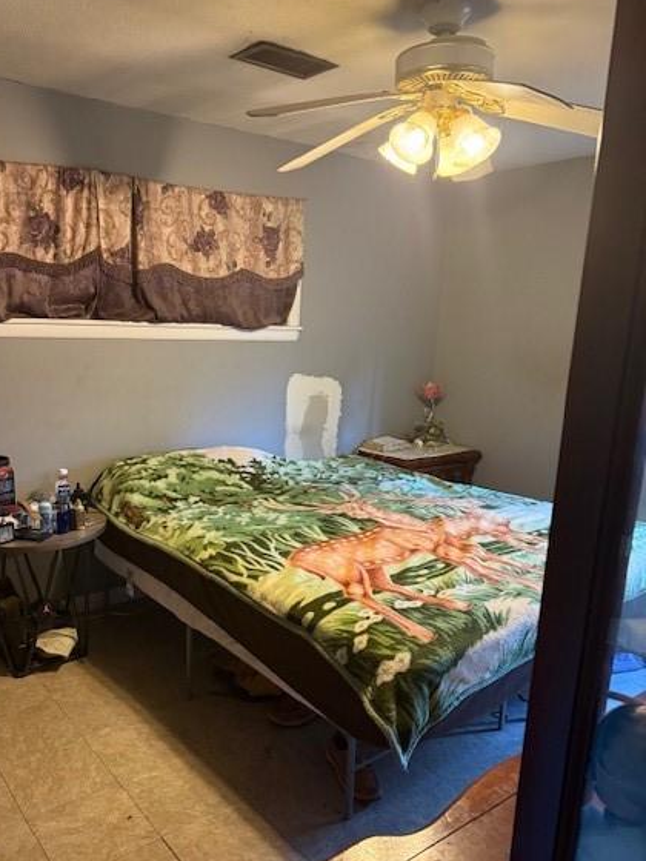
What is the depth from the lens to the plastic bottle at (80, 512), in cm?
293.6
